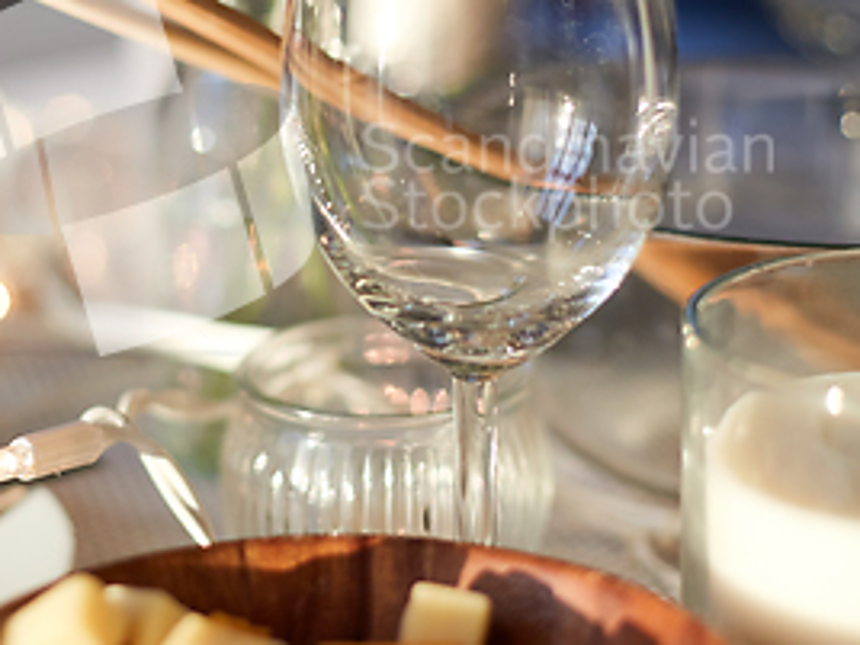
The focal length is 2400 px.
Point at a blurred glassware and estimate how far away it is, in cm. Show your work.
Pixel: (367, 441)
Opposite edges: (229, 421), (550, 463)
Apparent span = √((550 − 229)² + (463 − 421)²) = 324 px
Actual span ≈ 7.4 cm
Depth = focal length × actual span / apparent span = 2400 × 7.4 / 324 = 54.8 cm
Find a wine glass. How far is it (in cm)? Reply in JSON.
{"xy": [482, 110], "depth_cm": 48.0}
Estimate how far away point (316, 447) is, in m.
0.545
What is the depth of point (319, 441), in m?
0.545
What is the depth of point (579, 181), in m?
0.480
